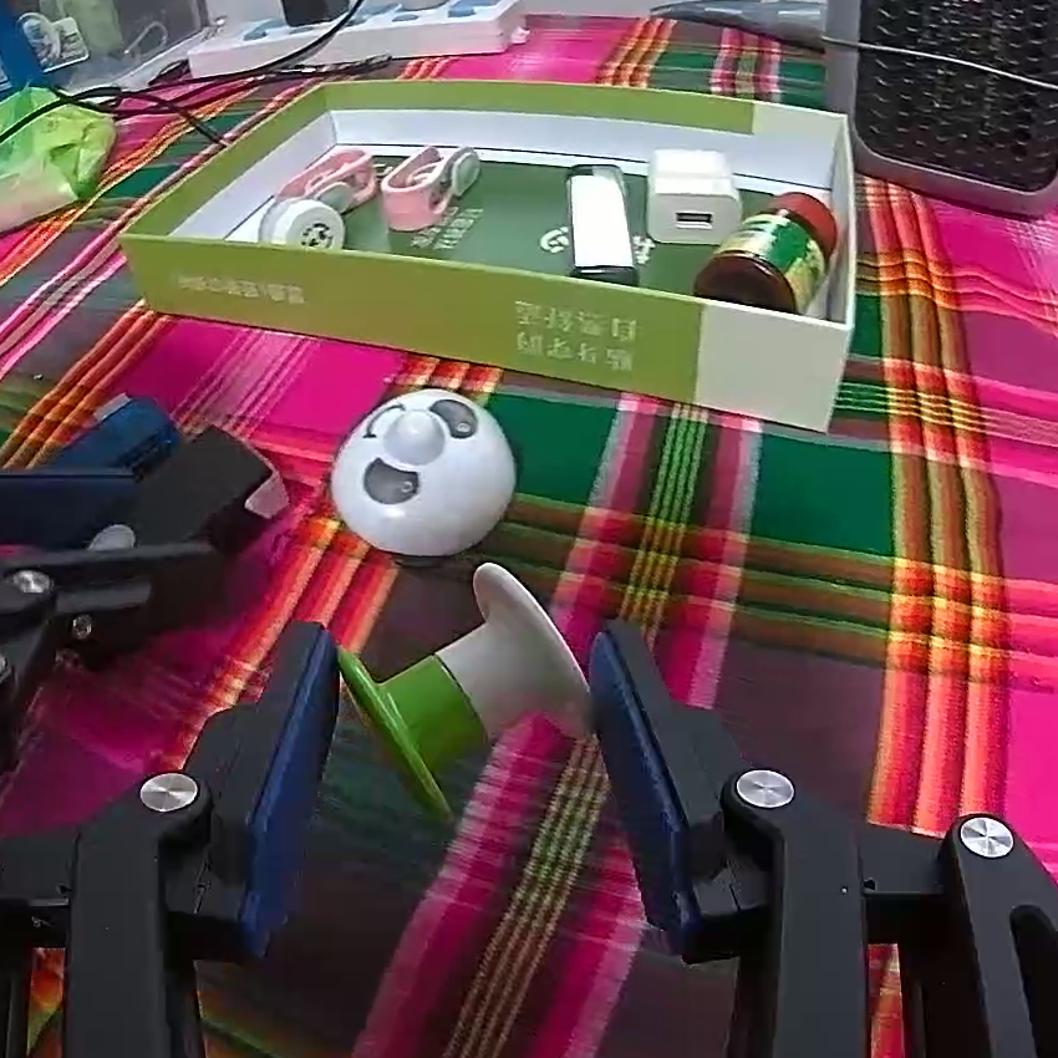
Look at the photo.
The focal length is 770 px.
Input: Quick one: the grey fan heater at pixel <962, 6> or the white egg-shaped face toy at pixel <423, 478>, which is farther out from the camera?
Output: That's the grey fan heater.
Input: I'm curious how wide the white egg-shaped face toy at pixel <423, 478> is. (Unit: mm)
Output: 39mm wide.
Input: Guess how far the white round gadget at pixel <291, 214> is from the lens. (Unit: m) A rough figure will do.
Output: The depth is 0.25m.
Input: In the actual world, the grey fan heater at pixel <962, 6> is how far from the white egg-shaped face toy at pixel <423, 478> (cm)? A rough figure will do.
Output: About 26cm, straight-line.
